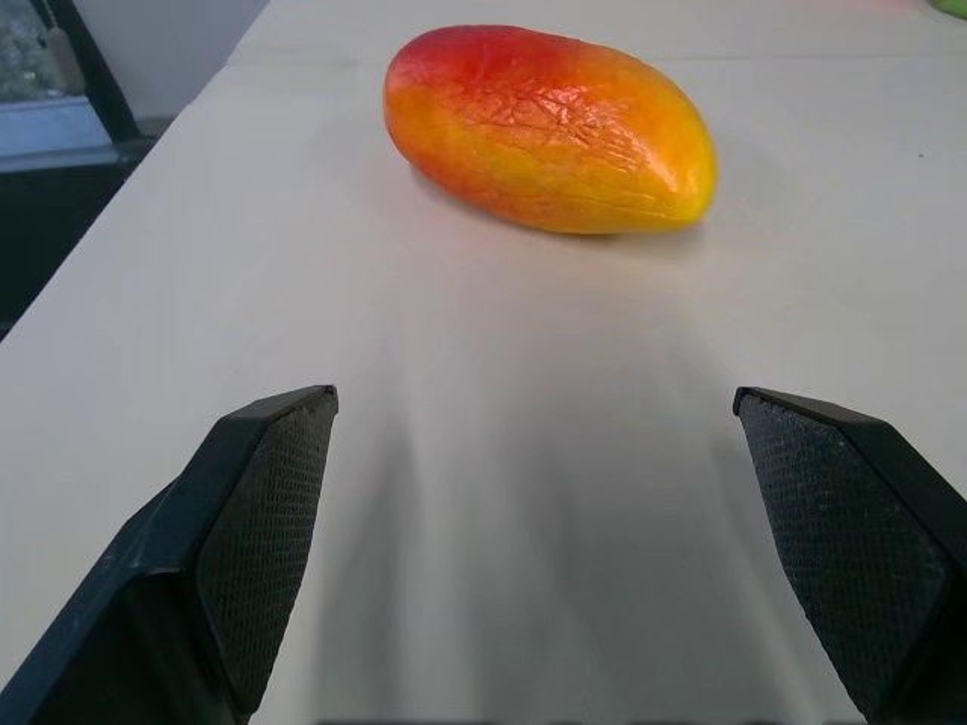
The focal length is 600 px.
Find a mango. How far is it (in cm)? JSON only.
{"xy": [547, 127], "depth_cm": 15.9}
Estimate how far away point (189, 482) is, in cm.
6.7
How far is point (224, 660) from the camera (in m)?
0.063
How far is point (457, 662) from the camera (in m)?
0.111
